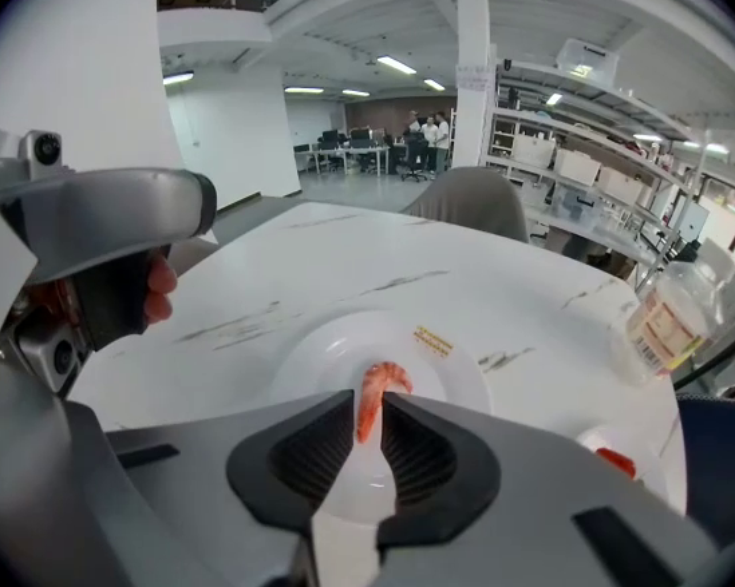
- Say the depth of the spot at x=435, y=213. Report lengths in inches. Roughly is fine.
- Estimated at 24 in.
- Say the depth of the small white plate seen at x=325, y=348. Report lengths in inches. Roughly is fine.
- Estimated at 7 in.
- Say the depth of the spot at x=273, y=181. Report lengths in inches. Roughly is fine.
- Estimated at 146 in.
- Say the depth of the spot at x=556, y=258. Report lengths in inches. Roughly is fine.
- Estimated at 10 in.
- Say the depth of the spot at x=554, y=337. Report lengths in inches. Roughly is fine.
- Estimated at 6 in.
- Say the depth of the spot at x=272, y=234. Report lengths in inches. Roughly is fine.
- Estimated at 14 in.
